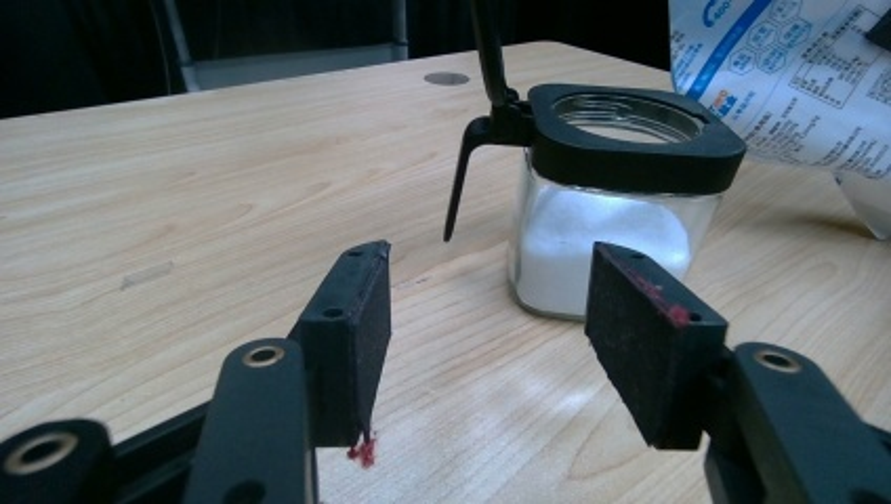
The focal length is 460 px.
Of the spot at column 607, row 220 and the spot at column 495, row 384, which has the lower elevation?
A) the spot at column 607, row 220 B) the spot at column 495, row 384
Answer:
B
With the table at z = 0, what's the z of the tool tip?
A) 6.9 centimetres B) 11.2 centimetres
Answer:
A
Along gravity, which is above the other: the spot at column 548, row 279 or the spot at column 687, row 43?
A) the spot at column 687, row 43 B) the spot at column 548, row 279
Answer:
A
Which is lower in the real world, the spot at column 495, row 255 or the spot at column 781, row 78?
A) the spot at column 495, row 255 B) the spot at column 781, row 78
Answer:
A
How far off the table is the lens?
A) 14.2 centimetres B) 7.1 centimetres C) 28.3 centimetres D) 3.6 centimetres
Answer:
A
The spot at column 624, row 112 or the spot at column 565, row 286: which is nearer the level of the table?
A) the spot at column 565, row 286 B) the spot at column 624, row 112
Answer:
A
